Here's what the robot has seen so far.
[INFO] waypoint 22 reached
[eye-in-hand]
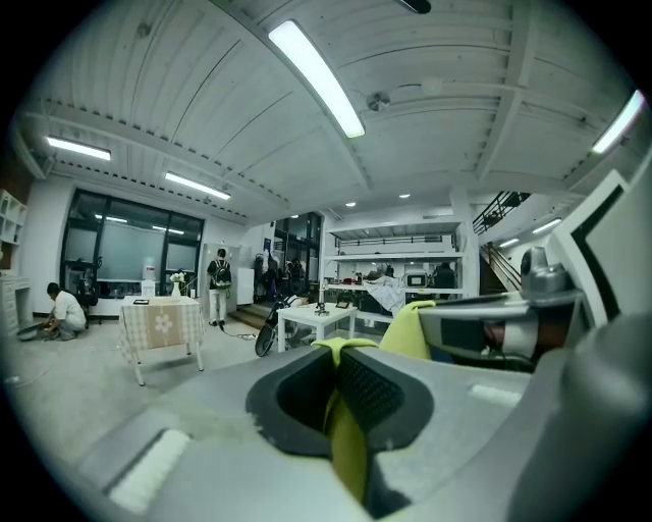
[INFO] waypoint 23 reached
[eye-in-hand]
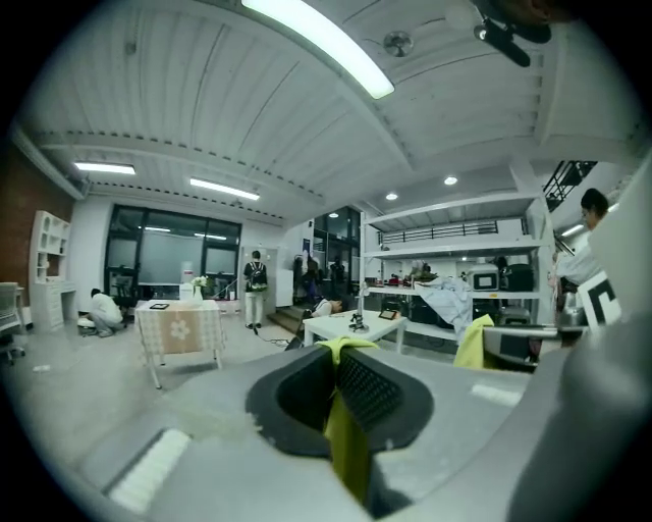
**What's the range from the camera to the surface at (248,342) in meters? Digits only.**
2.14

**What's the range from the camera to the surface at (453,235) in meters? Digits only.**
5.65

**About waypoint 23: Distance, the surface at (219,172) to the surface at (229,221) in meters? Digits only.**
1.78

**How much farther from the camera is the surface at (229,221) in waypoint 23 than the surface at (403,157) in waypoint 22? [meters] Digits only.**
1.87

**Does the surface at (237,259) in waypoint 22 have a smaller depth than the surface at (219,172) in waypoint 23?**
no

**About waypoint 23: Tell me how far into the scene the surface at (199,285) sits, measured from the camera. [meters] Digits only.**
1.29

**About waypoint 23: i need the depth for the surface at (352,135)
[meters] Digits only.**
1.53

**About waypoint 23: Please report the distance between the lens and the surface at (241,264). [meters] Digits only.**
3.61

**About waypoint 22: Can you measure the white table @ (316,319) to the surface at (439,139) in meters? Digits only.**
2.51

